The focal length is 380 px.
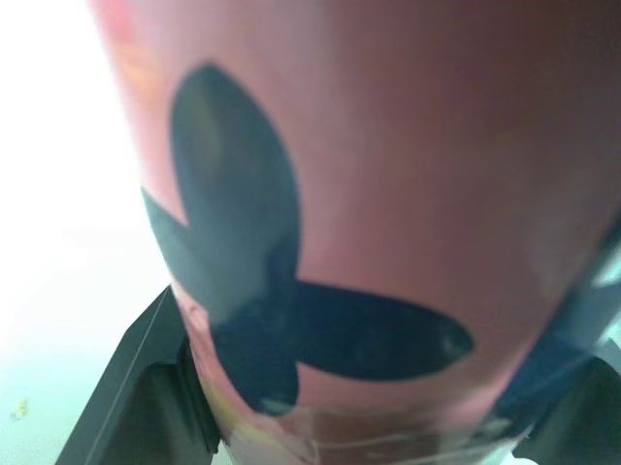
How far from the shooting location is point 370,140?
4.1 centimetres

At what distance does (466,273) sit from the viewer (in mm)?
46

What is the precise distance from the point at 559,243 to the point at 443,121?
22 millimetres

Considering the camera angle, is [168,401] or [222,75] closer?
[222,75]

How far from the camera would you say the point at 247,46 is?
0.039m

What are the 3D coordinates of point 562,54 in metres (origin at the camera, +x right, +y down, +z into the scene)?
(0.024, -0.017, 0.036)

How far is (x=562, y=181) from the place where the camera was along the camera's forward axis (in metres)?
0.042

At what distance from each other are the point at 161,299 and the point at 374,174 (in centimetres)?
4.9

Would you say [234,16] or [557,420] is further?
[557,420]

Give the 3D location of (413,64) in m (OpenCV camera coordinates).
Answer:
(0.010, -0.016, 0.037)

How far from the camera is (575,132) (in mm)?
40

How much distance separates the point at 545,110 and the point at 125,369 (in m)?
0.066

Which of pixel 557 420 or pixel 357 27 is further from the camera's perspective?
pixel 557 420

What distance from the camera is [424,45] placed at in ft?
0.118

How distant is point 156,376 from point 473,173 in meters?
0.055

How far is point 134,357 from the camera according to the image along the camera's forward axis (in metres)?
0.061

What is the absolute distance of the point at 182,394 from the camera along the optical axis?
0.209ft

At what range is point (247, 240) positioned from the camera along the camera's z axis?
49mm

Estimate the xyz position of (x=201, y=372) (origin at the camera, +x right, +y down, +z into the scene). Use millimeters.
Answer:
(-18, 23, 63)
